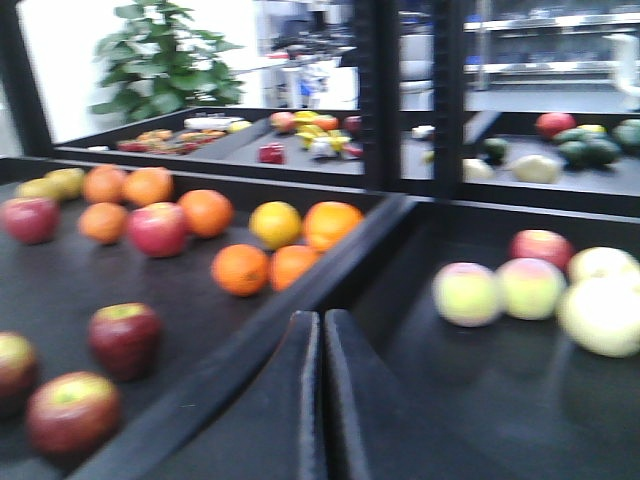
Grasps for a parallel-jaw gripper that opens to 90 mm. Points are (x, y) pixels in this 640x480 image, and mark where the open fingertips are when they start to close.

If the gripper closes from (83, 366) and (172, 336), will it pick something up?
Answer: No

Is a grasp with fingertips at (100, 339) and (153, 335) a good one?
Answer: No

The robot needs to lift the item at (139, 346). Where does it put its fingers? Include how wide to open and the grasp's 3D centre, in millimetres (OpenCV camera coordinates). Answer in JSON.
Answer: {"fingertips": [[82, 352], [168, 326]], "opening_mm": 90, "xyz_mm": [-211, 124, 548]}

